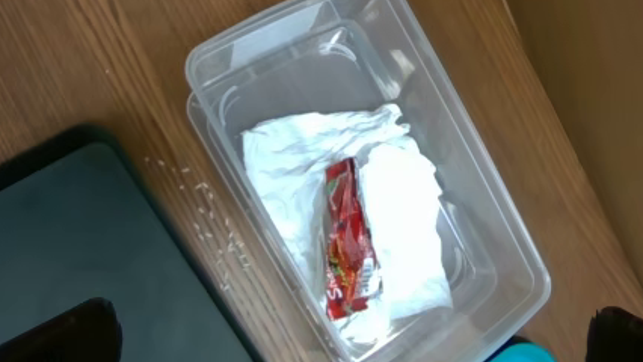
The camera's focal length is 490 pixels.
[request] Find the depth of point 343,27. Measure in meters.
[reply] 0.470 m
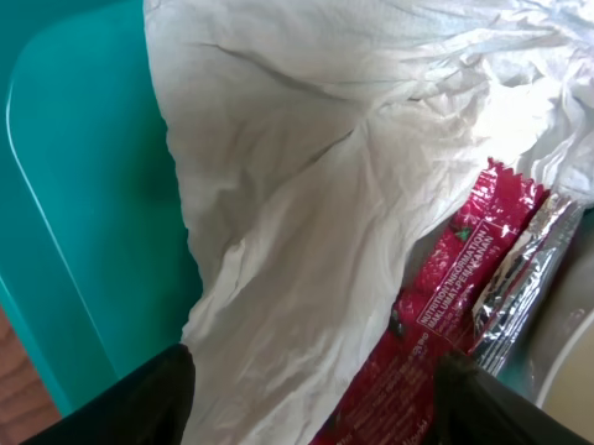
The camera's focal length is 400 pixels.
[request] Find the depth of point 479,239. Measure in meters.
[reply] 0.100 m
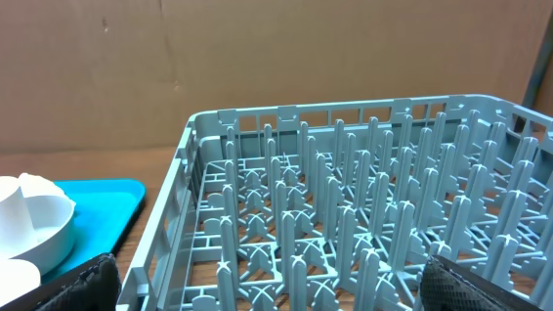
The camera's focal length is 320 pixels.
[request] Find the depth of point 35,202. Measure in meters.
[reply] 0.376 m
